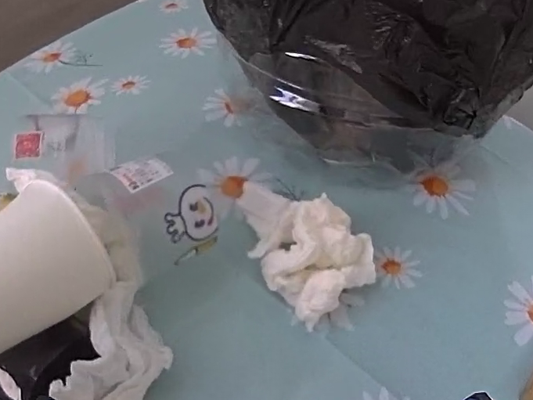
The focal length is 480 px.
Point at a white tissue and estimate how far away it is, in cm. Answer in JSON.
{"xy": [308, 252], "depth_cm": 28.6}
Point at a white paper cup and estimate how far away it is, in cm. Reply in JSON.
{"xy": [34, 266], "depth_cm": 21.5}
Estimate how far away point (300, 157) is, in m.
0.38
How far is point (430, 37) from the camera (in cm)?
21.4
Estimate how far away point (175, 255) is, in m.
0.28
